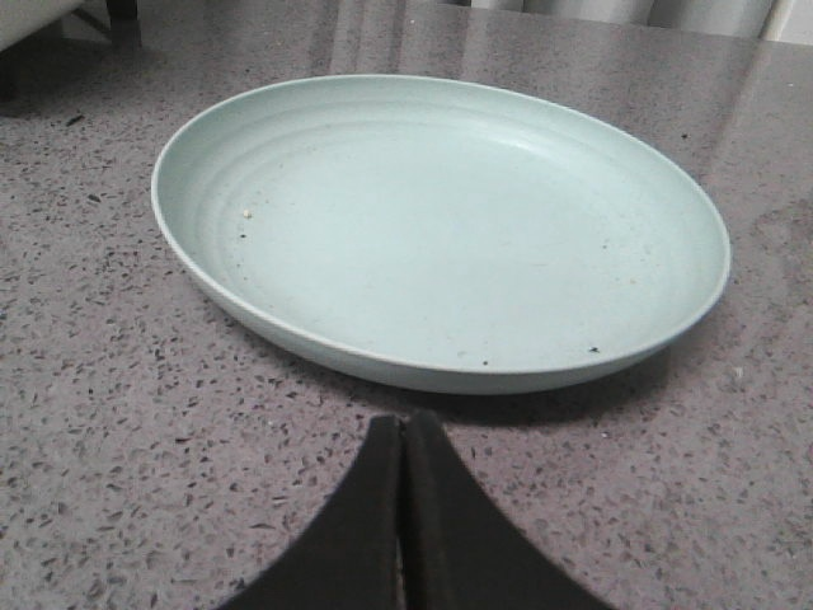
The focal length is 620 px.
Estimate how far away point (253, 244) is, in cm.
22.4
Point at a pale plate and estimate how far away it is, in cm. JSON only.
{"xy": [438, 229], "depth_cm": 24.4}
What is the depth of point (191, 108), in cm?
31.6
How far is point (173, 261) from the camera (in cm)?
21.7
